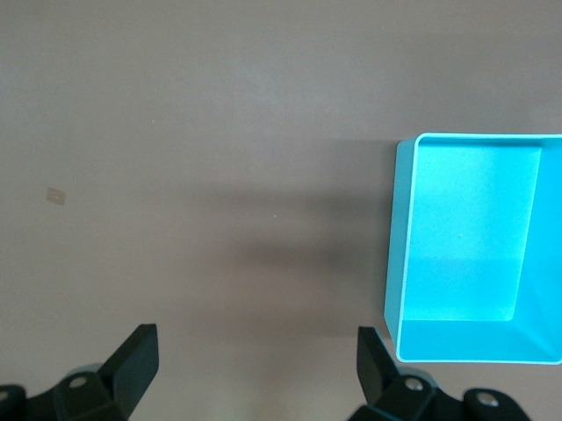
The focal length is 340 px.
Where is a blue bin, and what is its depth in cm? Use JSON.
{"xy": [475, 280], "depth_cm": 56.0}
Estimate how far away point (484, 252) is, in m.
0.550
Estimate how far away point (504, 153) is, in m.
0.517
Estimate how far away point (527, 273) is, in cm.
54.4
